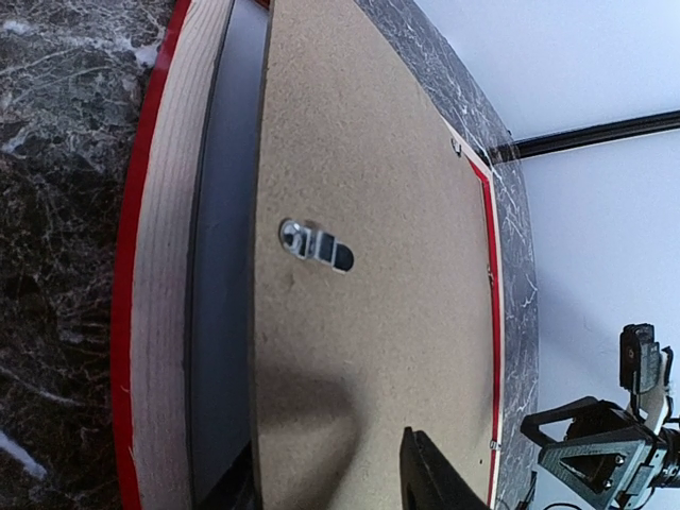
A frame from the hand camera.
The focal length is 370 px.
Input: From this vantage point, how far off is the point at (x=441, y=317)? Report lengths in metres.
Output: Approximately 0.18 metres.
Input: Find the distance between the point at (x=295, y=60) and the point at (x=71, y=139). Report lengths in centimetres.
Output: Approximately 7 centimetres.
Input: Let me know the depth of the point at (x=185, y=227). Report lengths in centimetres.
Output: Approximately 10 centimetres.
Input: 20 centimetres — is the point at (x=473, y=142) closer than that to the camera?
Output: No.
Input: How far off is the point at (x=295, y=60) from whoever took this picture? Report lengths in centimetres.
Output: Approximately 10 centimetres.
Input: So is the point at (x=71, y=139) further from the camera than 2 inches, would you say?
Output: Yes.
